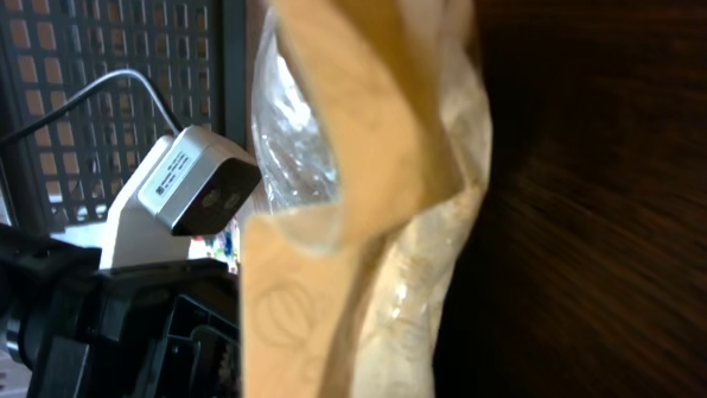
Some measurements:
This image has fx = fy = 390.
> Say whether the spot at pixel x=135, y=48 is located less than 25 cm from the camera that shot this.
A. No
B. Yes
A
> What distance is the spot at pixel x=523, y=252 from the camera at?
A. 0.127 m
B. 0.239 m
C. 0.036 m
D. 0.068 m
D
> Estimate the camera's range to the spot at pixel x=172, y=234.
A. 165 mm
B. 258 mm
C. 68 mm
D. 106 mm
A
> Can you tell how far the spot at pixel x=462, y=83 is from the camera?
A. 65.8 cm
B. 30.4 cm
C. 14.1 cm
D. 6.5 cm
D
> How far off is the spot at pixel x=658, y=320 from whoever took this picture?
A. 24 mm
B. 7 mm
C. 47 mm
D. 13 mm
C
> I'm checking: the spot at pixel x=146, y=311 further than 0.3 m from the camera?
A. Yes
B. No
B
